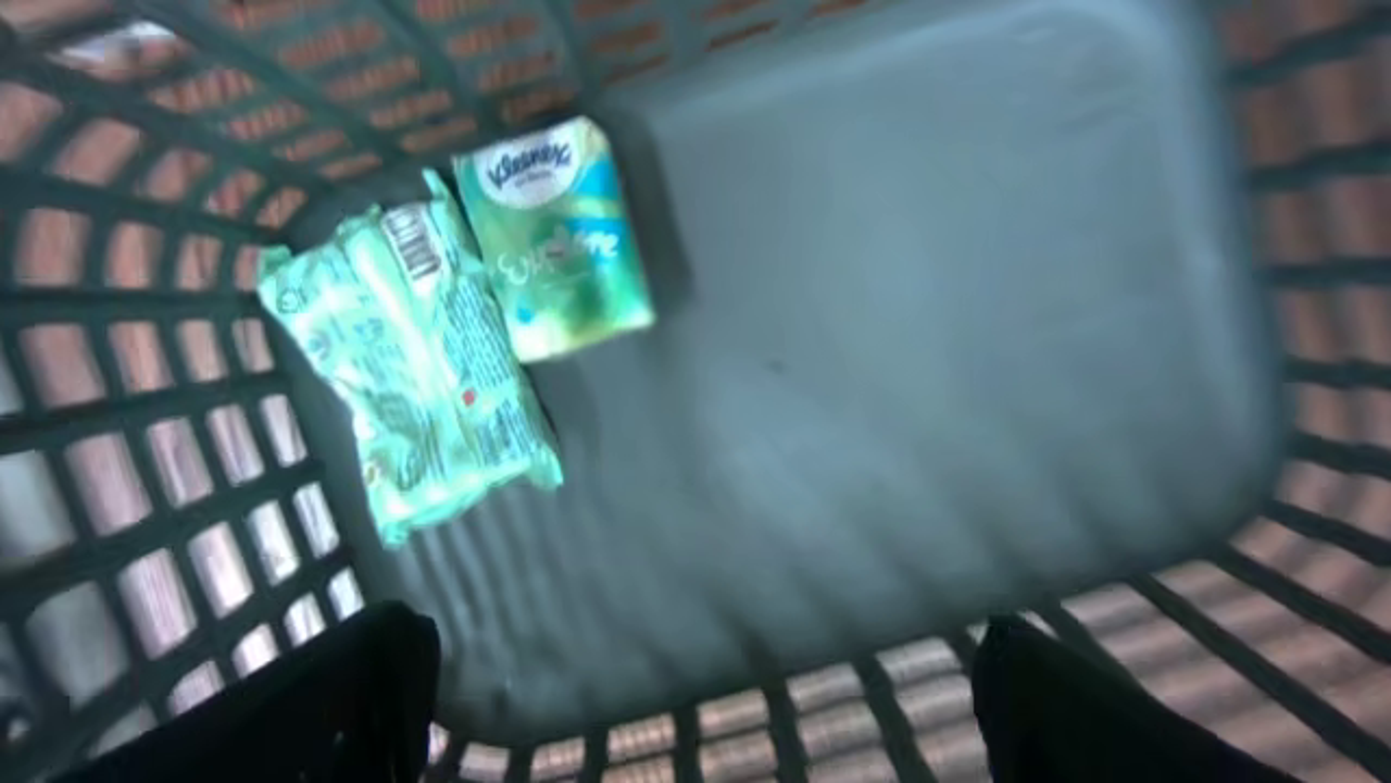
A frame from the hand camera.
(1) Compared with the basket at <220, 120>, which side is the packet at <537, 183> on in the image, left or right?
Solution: right
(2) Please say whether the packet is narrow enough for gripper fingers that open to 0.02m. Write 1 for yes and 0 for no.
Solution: 0
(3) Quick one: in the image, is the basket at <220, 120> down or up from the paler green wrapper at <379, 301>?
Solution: up
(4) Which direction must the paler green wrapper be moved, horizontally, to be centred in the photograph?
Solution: right
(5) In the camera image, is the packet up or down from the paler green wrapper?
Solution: up
